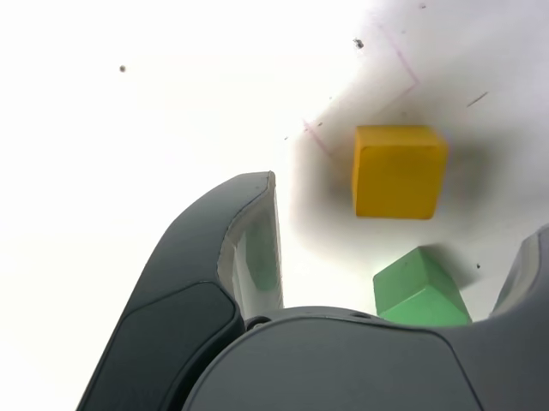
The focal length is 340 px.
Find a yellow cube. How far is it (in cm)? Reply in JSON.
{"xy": [400, 169], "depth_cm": 16.2}
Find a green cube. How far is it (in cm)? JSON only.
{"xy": [421, 287], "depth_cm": 19.7}
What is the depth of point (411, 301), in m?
0.199
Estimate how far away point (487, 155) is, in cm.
19.0
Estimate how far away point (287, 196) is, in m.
0.225
